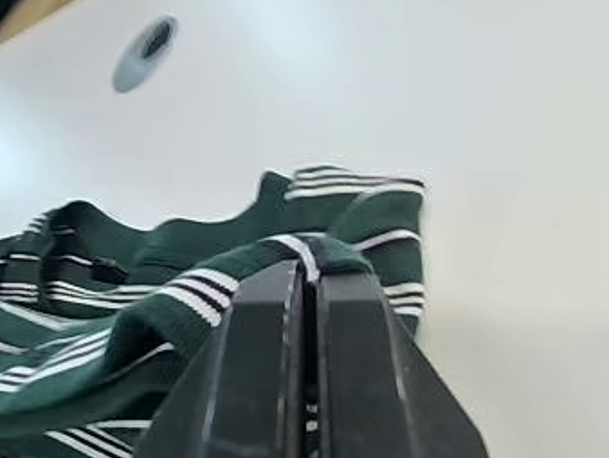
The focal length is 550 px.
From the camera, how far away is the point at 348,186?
0.173 m

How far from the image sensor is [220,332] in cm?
7.2

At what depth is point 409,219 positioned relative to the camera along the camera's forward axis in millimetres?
154

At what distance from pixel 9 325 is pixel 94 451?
6.8 centimetres

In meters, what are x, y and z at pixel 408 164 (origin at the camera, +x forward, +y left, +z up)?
(0.175, -0.033, 0.020)

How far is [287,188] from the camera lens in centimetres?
18.5

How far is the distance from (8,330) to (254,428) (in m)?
0.182

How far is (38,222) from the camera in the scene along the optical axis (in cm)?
26.1

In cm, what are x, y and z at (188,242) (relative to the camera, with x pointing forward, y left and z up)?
(21.0, 4.5, -0.5)

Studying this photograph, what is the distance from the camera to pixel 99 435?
0.172 metres

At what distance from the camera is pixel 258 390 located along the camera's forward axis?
0.206ft

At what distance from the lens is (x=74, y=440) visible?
0.577ft

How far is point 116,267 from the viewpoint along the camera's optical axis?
230 millimetres

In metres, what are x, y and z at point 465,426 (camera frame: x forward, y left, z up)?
(0.060, -0.018, -0.022)

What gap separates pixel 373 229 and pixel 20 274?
0.177 meters
